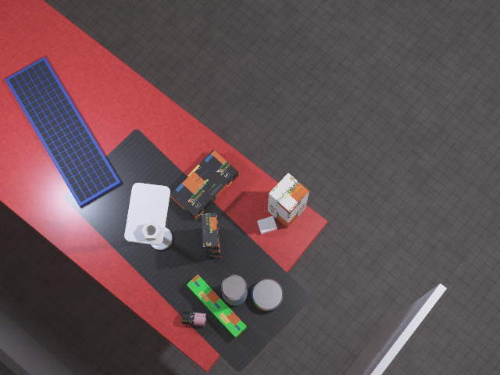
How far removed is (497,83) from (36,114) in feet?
6.035

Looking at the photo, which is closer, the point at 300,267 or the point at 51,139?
the point at 51,139

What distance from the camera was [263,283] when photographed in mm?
2425

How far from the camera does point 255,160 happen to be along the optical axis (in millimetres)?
3469

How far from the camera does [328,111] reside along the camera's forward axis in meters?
3.515

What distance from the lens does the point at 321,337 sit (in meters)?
3.309

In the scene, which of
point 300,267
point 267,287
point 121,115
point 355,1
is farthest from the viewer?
point 355,1

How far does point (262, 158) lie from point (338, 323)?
0.676 metres

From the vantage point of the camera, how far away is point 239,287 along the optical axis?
233.6cm

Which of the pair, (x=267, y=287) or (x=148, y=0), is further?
(x=148, y=0)

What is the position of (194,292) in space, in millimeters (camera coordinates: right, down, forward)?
(-145, 276, 2416)

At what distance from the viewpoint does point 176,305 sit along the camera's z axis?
2447 millimetres

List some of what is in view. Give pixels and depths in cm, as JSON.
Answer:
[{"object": "nut", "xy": [148, 226], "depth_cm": 215.8}]

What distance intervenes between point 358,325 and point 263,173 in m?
1.013

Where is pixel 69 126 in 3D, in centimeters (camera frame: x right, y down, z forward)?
(-50.0, -17.0, 255.2)

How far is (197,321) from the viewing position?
2406mm

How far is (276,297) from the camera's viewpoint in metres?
2.416

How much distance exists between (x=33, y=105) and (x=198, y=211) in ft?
1.843
